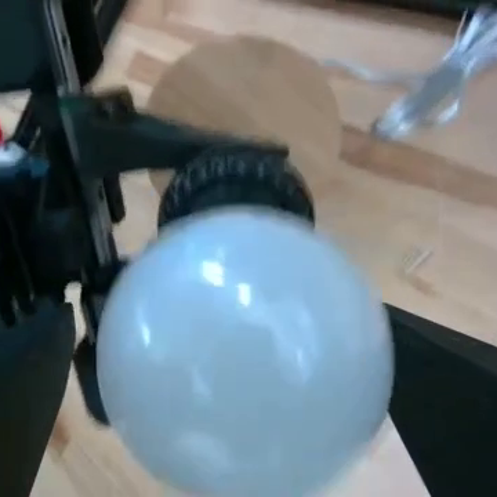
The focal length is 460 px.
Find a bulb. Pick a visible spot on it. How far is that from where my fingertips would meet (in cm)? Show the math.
Where the fingertips would meet: pixel (233, 323), depth ≈ 10.9 cm
Bulb: pixel (245, 365), depth ≈ 7.6 cm
Forward = object depth - fingertip depth = 7.6 - 10.9 = -3.3 cm
Right of the fingertips ≈ -0.1 cm
Down from the fingertips ≈ 0.1 cm
Total distance = sqrt(forward^2 + right^2 + down^2) = sqrt((-3.3)^2 + (-0.1)^2 + 0.1^2) = 3.3 cm
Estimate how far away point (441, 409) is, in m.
0.080
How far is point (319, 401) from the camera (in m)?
0.076
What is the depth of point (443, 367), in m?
0.079
